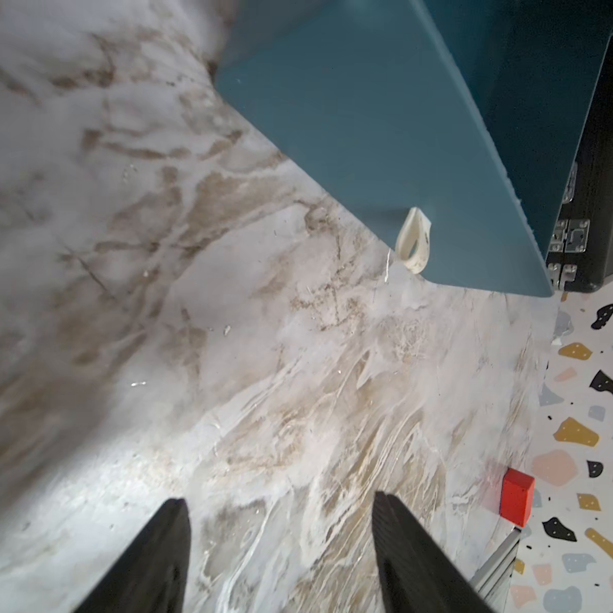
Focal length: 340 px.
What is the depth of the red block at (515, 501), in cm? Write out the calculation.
Real size ≈ 6.5 cm
Opposite edges: (513, 522), (520, 472)
Apparent size = √((520 − 513)² + (522 − 472)²) = 50 px
Distance from the camera = focal length × real size ÷ apparent size = 340 × 6.5 ÷ 50 = 44.2 cm
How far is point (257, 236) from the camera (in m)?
0.132
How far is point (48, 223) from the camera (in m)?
0.088
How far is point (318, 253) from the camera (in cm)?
15.6
